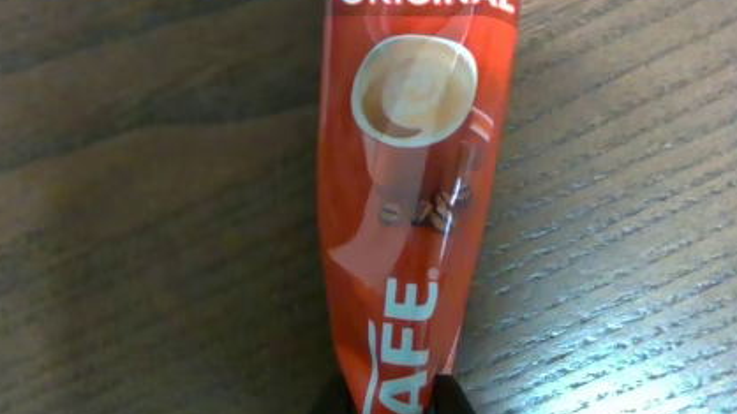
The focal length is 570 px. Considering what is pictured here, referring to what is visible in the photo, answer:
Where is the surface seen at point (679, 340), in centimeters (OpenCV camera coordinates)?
(5.2, 2.3, 9.4)

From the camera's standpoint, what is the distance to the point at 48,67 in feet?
0.313

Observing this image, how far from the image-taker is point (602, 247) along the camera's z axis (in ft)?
0.308

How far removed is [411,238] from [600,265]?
0.036m

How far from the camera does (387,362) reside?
80mm

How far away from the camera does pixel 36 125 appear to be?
9.6 centimetres

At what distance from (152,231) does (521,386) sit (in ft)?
0.221

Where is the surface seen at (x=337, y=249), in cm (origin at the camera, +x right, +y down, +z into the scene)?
(-0.4, 0.6, 8.4)

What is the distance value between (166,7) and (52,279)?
0.162ft

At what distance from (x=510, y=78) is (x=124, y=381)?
8.3 centimetres

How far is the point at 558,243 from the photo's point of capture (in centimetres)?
9.4

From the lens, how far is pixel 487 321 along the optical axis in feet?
0.314

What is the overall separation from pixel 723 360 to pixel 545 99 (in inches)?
2.11

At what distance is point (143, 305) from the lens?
0.321ft

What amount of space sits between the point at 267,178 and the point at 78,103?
34 millimetres

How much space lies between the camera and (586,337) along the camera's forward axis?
0.095 meters

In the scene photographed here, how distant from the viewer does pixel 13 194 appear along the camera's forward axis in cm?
9.8

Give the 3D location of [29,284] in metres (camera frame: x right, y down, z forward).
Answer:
(-0.058, 0.013, 0.099)
